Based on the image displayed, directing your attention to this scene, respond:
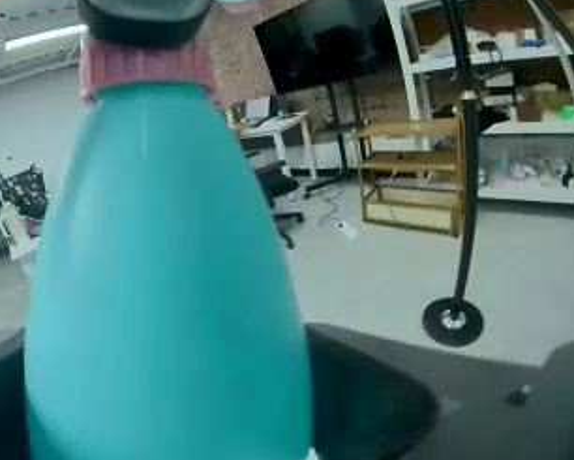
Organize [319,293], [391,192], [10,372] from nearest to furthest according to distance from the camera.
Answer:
[10,372] < [319,293] < [391,192]

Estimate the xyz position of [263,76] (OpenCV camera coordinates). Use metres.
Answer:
(-0.174, -1.830, 3.188)

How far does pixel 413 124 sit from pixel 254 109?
1951 mm

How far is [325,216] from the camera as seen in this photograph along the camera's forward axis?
268.9 centimetres

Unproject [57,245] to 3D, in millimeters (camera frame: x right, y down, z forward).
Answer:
(-51, 5, 50)

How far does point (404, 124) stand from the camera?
2090mm

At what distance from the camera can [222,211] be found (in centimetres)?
6.4

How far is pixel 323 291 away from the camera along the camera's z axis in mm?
1885

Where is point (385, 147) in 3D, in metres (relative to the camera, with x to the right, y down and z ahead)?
(0.866, -0.672, 2.510)

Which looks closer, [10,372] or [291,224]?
[10,372]

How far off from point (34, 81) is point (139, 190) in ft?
18.661

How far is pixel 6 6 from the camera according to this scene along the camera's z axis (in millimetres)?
1405

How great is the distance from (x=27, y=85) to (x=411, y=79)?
544.9 centimetres

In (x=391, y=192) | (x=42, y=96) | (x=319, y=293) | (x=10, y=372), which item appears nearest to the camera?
(x=10, y=372)

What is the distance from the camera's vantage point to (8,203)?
1086 millimetres

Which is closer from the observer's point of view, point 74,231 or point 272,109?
point 74,231

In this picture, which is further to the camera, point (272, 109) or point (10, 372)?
point (272, 109)

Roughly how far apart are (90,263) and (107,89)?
45 millimetres

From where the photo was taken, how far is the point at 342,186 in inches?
123.25

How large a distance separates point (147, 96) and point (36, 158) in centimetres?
527.3

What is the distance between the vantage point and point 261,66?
10.311 ft

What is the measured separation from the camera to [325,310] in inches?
68.92

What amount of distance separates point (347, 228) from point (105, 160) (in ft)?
8.077
